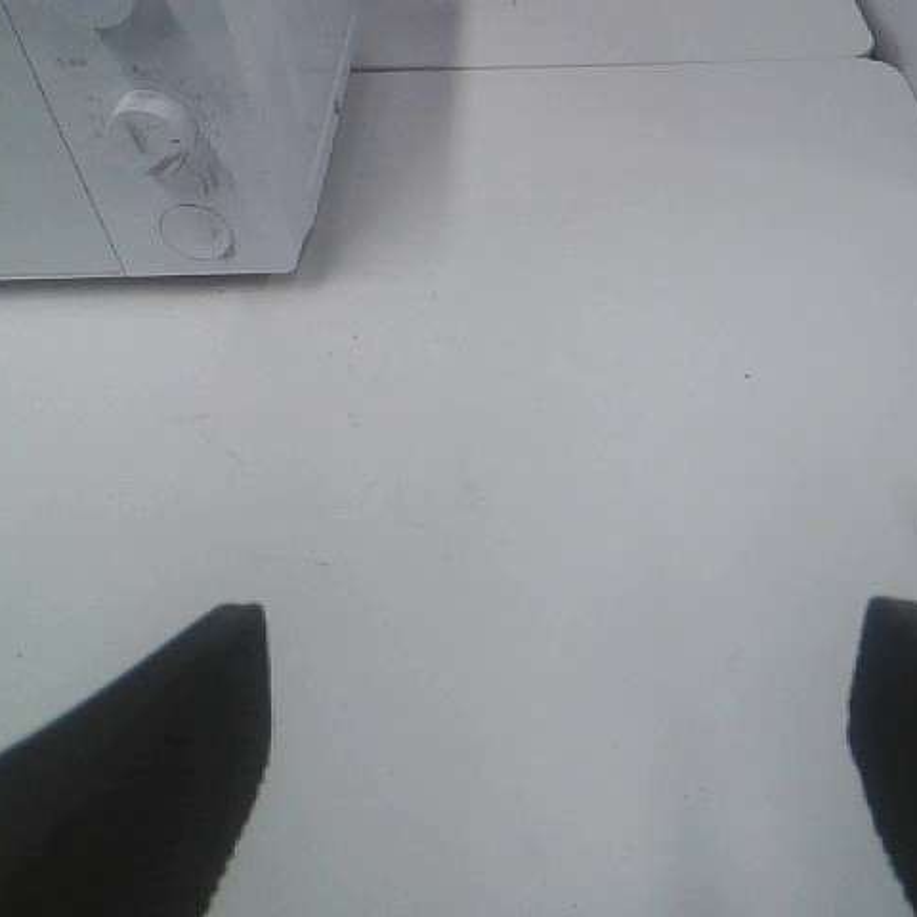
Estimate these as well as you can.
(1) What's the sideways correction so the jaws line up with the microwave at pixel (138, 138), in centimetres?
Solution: 18.5 centimetres to the left.
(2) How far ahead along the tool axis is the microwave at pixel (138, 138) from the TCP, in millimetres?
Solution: Roughly 359 millimetres.
